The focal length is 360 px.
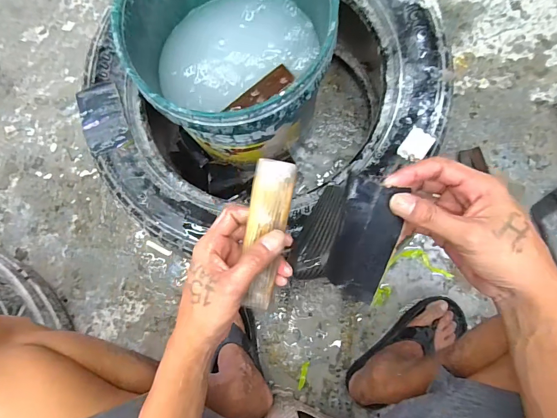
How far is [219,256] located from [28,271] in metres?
0.624

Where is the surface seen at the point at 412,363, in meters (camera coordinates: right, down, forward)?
(0.203, 0.237, 0.529)

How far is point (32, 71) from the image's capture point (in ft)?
2.921

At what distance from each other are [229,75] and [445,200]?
442mm

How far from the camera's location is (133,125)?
58.9cm

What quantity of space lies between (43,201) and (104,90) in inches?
15.30

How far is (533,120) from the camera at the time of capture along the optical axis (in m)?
0.765

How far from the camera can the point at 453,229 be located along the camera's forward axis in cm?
27.4

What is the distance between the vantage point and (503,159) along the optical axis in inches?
29.76

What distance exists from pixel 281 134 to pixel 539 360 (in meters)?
0.460

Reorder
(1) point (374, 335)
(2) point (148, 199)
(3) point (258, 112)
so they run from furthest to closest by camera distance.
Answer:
(1) point (374, 335) → (2) point (148, 199) → (3) point (258, 112)

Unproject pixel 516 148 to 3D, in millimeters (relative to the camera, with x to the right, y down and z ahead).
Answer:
(489, -121, 760)

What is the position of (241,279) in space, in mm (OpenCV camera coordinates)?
(-32, 62, 304)

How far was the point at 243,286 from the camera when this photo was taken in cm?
30.5

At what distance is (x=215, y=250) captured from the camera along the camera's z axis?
1.074 feet

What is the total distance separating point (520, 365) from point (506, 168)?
22.66 inches

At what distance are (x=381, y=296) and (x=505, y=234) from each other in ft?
1.517

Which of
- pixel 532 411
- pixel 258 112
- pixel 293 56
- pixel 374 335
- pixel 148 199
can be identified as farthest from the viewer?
pixel 374 335

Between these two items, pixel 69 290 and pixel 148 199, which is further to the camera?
pixel 69 290

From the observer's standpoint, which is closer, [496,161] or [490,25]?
[496,161]

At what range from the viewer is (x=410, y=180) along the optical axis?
0.296m

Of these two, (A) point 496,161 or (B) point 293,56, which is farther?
(A) point 496,161

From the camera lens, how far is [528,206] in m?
0.739
